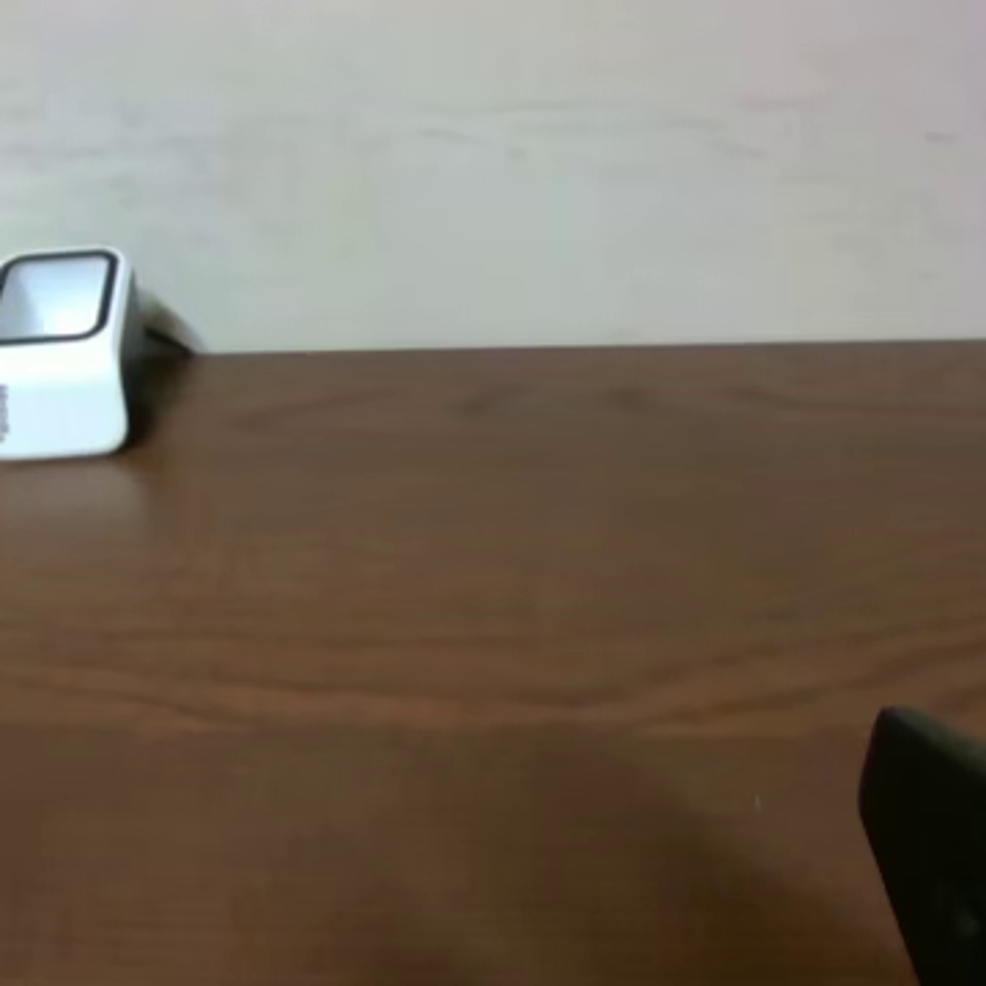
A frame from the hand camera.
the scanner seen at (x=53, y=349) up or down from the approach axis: down
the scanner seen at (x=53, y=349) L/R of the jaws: left
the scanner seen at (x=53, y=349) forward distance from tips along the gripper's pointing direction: 38.6 centimeters
